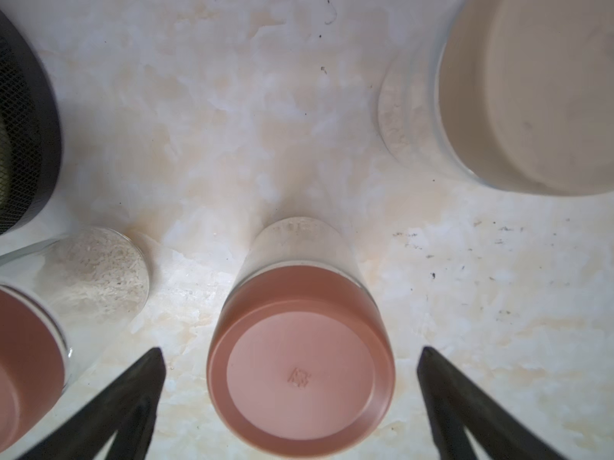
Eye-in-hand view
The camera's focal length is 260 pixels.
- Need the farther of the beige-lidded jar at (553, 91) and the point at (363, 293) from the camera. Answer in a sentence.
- Depth comparison of the beige-lidded jar at (553, 91) and the point at (363, 293): the farther is the point at (363, 293).
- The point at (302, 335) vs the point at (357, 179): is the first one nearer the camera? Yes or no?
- Yes
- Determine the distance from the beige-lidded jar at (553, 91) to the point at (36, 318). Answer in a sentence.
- The straight-line distance between the beige-lidded jar at (553, 91) and the point at (36, 318) is 22.8 cm.
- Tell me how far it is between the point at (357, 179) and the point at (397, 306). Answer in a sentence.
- Measured in 3D, the distance from the point at (357, 179) to the point at (397, 306) is 11.2 cm.
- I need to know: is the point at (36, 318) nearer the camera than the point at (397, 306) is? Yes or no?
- Yes
